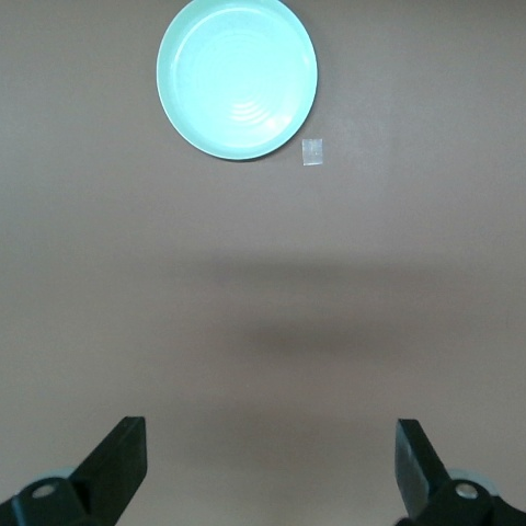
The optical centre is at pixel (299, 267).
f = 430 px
Compute the offset of the small white square from the fingertips (where they meet when closed) in the camera frame, x right, y up, z backward, in centimeters. [2.5, 20.7, -33.8]
